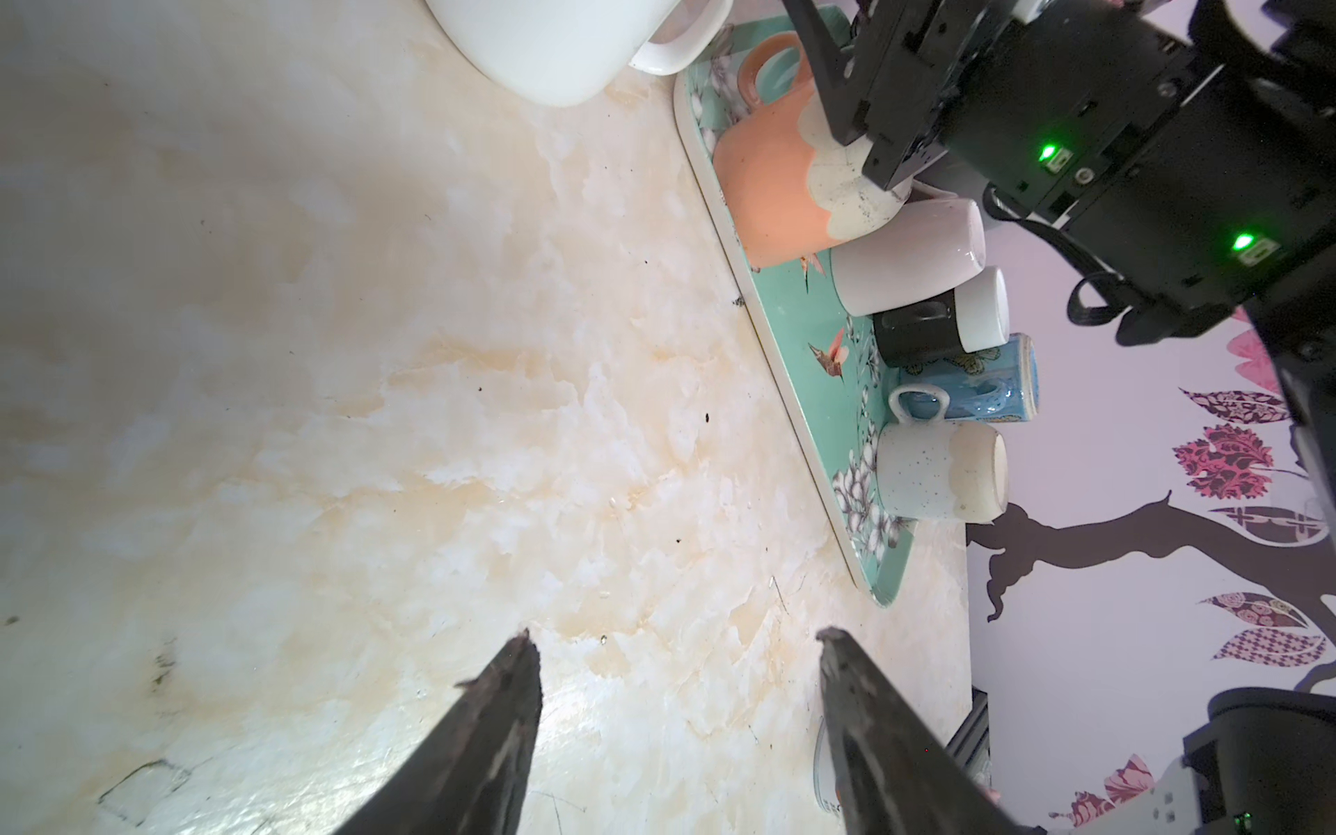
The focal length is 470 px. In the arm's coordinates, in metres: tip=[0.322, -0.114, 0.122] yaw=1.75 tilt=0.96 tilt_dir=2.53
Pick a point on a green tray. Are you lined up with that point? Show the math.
Green tray: pixel (799, 325)
Spot straight below the gripper: (454, 580)
Error right in the picture ≈ 0.246 m
Error up in the picture ≈ 0.141 m
Picture right, in the arm's axes = (cos(yaw), sin(yaw)) = (cos(1.75), sin(1.75)) = (-0.178, 0.984)
Picture up, in the arm's axes = (-sin(yaw), cos(yaw)) = (-0.984, -0.178)
Move = error right × picture right + error up × picture up = 0.246 × (-0.178, 0.984) + 0.141 × (-0.984, -0.178) = (-0.183, 0.217) m
Target = tip + move = (0.322, -0.114) + (-0.183, 0.217) = (0.139, 0.103) m
Distance to move = √((-0.183)² + 0.217²) = 0.284 m
Lined up (within 0.02 m)? 0.284 ≥ 0.02, so no
